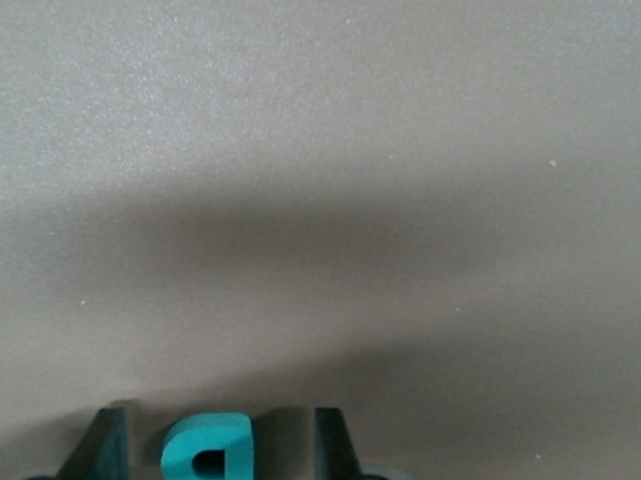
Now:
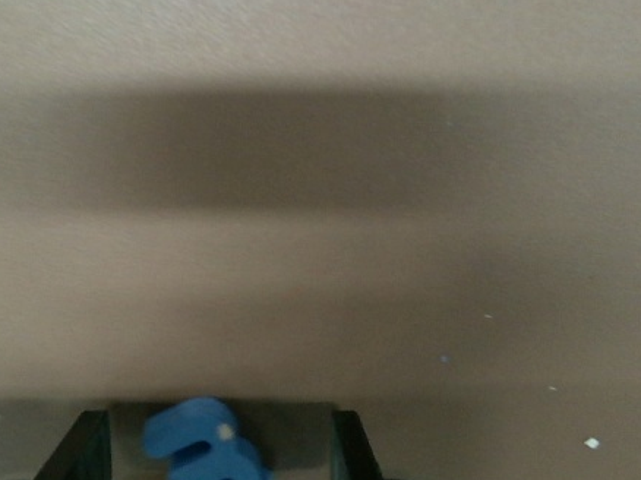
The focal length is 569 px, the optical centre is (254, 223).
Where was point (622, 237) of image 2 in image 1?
[628, 366]
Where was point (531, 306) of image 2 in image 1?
[573, 442]
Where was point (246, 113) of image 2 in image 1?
[296, 345]
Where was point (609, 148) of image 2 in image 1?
[591, 300]
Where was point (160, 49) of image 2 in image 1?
[217, 313]
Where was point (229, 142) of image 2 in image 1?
[287, 371]
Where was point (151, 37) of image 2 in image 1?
[208, 306]
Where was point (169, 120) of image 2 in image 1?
[235, 366]
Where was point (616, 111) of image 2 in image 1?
[587, 271]
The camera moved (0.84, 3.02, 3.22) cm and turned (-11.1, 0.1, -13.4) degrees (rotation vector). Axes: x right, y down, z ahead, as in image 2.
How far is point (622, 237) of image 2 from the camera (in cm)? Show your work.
Match in image 1: (628, 366)
Lens distortion: small
With the camera's turn undone = (628, 366) rotated by (11.1, -0.1, 13.4) degrees = (582, 332)
Shift in y = 332 - 237 = 95 px
Pixels from centre = 332 - 223 = 109 px
Depth = (focal length · move down - pixels from centre · move ahead) / shift = (569 · 3.02 - 109 · 3.22) / 95 = (1718.38 - 350.98) / 95 = 1367.4 / 95 = 14.4 cm
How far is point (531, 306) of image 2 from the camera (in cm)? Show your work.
Match in image 1: (573, 442)
Lens distortion: small
With the camera's turn undone = (573, 442) rotated by (11.1, -0.1, 13.4) degrees = (508, 386)
Shift in y = 386 - 306 = 80 px
Pixels from centre = 386 - 223 = 163 px
Depth = (focal length · move down - pixels from centre · move ahead) / shift = (569 · 3.02 - 163 · 3.22) / 80 = (1718.38 - 524.86) / 80 = 1193.52 / 80 = 14.9 cm
